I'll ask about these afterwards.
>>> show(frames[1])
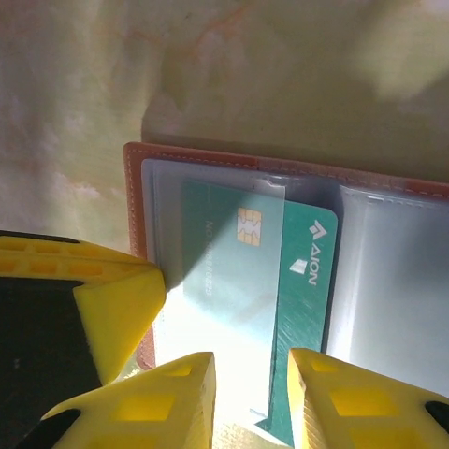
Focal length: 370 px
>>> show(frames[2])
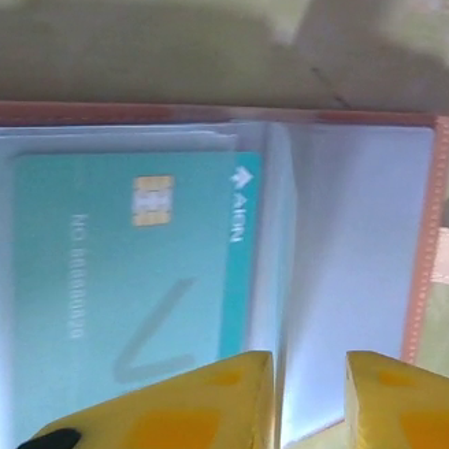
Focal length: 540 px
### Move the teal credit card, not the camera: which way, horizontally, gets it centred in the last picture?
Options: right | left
right

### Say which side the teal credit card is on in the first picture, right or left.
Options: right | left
right

